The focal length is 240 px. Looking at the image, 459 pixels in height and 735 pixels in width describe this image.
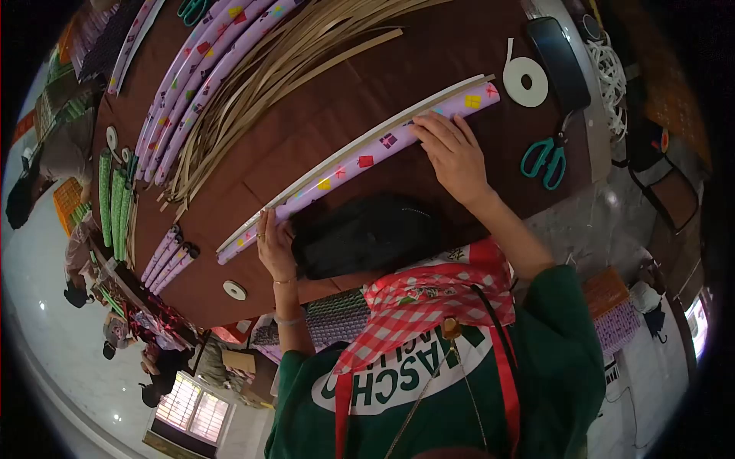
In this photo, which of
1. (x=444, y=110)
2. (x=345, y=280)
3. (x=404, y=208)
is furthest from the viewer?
(x=345, y=280)

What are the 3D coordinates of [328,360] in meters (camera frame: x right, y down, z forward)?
(-0.047, 0.183, 0.301)

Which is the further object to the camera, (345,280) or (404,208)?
(345,280)

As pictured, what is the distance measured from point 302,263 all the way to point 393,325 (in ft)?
0.775

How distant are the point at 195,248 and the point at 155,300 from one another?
79.4cm

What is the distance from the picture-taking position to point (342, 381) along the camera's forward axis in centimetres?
23.2

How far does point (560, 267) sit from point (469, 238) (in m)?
0.192

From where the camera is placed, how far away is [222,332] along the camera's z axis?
5.621ft

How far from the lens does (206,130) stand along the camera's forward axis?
0.338m

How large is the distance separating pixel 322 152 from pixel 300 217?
0.442ft

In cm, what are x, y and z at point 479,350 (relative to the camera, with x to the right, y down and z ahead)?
(11.5, 11.4, 18.6)

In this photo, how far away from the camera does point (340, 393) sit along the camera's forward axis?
21.5cm

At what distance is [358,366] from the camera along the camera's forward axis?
0.243m

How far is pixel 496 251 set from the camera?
16.26 inches

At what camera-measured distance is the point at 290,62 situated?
0.270m

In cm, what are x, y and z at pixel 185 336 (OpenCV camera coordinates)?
(-165.9, 97.3, 160.1)

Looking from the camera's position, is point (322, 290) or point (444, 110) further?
point (322, 290)

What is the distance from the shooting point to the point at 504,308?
218 millimetres

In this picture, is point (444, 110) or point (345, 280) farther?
point (345, 280)

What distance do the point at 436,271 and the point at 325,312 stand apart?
89.7 centimetres

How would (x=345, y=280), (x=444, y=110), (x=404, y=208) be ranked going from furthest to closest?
(x=345, y=280), (x=404, y=208), (x=444, y=110)

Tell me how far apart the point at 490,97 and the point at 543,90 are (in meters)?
0.111

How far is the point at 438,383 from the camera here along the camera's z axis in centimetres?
17.7
